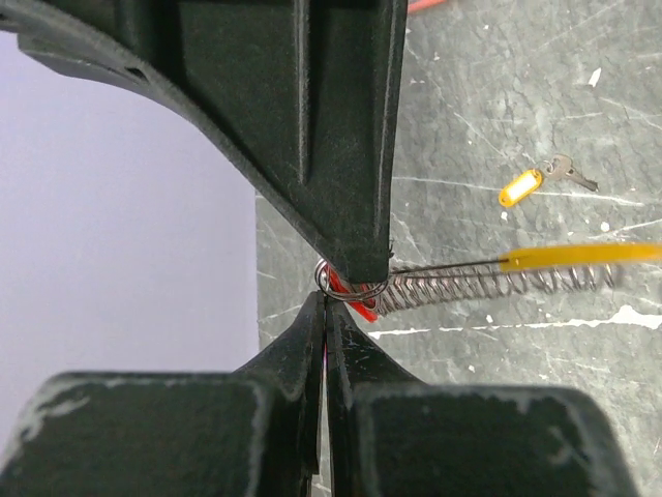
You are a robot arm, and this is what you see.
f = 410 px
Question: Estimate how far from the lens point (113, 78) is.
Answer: approximately 12.1 centimeters

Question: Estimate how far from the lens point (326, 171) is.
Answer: approximately 11.0 centimeters

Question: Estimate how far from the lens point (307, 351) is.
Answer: approximately 9.2 centimeters

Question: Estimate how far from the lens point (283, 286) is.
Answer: approximately 71.1 centimeters

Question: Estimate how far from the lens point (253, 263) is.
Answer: approximately 79.5 centimeters

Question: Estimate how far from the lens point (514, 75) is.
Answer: approximately 43.5 centimeters

